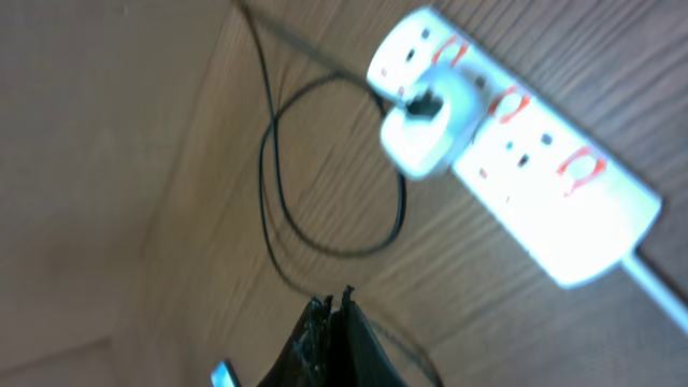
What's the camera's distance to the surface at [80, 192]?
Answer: That's 0.561 meters.
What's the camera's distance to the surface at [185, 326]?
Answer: That's 0.649 meters.
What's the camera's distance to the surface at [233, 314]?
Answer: That's 0.520 meters.
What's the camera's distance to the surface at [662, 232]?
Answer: That's 0.191 meters.
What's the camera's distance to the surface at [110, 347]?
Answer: That's 1.044 meters.
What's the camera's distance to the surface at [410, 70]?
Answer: That's 0.257 meters.
